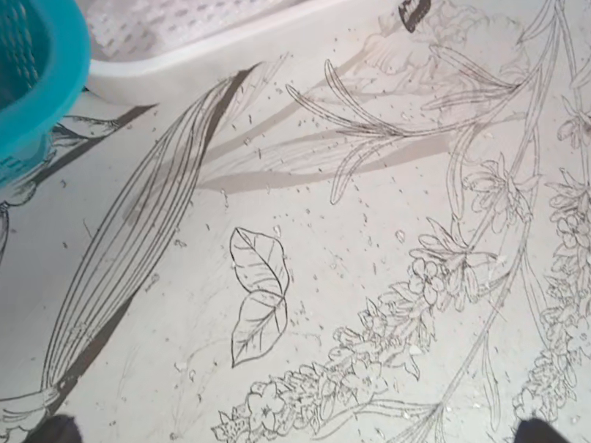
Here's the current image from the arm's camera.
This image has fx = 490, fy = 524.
1. At what distance from the camera does the surface at (134,88) appear? Reply in plain English.
Maybe 23.8 centimetres.
2. So how far away from us is the surface at (160,16) in this picture? Reply in plain English.
The camera is 20.4 centimetres from the surface at (160,16).
3. What's the range from the camera to the surface at (303,141)? Reply in plain English.
Approximately 28.6 centimetres.
4. How far is the surface at (303,141) to the surface at (316,212)? Reply in plain English.
About 4.0 centimetres, straight-line.
5. the depth at the surface at (154,17)? Reply in plain English.
I'd estimate 20.4 centimetres.
6. How far off is the surface at (138,286) from whoever took this picture? Reply in plain English.
I'd say 25.8 centimetres.
7. Depth estimate for the surface at (94,156), please. Reply in plain English.
Maybe 26.6 centimetres.
8. Estimate how far from the lens the surface at (316,212) is. Reply in plain English.
The camera is 27.9 centimetres from the surface at (316,212).
